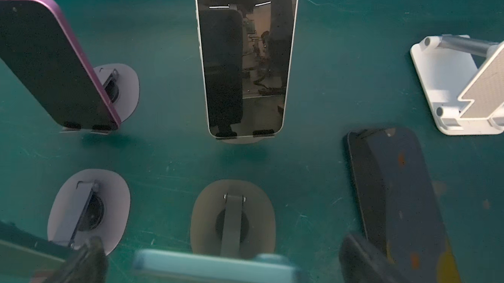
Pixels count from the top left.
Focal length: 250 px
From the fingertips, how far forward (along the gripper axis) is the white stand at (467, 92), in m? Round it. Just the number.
0.16
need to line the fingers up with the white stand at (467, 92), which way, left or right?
right
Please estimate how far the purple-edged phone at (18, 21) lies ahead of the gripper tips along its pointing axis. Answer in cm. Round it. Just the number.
12
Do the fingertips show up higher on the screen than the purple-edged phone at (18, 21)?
no
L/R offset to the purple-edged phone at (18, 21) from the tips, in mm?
left 139
